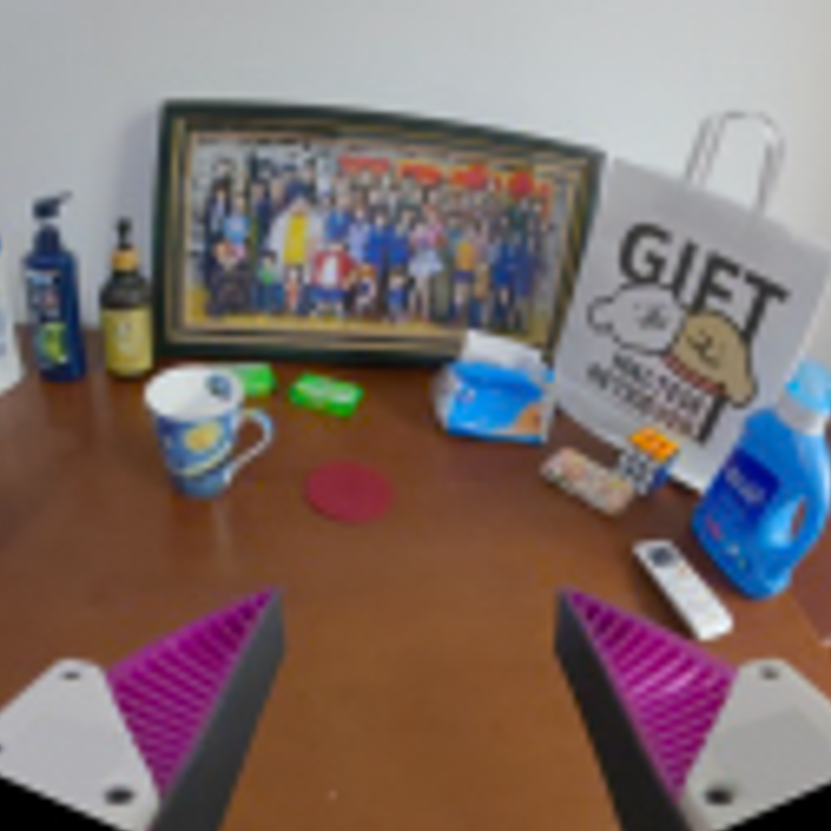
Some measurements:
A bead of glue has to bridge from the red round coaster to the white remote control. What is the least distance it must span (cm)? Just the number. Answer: 25.9
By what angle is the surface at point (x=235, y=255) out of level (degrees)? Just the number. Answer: 79
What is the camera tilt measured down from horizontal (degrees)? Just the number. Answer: 33
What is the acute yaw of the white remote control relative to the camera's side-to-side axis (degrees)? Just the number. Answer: 76
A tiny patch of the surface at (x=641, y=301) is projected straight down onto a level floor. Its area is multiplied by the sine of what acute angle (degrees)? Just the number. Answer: 3
